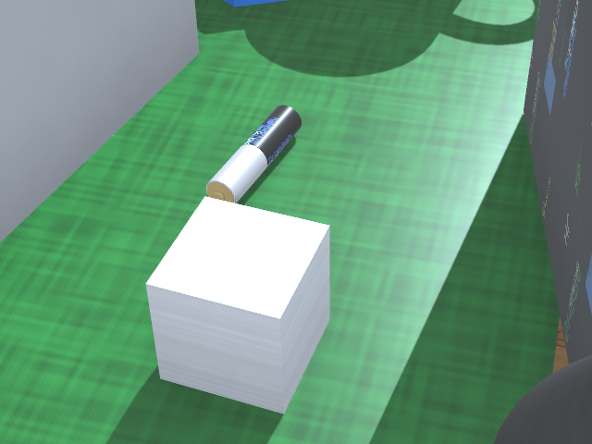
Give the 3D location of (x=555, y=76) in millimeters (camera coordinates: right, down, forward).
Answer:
(73, -41, 314)

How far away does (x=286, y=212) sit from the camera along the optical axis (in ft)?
1.105

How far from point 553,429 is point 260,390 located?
139mm

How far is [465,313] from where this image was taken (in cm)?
30.3

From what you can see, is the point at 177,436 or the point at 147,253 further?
the point at 147,253

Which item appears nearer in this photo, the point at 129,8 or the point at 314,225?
the point at 314,225

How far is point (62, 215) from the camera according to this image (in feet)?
1.108

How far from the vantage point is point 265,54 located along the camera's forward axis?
40.3 centimetres

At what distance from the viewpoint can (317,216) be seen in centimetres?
33.5

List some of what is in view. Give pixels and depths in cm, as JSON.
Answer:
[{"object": "battery", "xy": [254, 155], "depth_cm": 34.2}]

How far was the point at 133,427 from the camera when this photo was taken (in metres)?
0.276

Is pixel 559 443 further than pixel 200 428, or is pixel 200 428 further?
pixel 200 428

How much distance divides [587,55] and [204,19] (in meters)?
0.188

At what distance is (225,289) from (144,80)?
0.134m

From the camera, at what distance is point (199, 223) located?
0.923ft

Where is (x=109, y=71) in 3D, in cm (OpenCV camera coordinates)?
(-6.0, -4.8, 35.5)

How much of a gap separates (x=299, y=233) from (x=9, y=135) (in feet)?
0.316

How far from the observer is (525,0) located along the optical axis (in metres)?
0.428
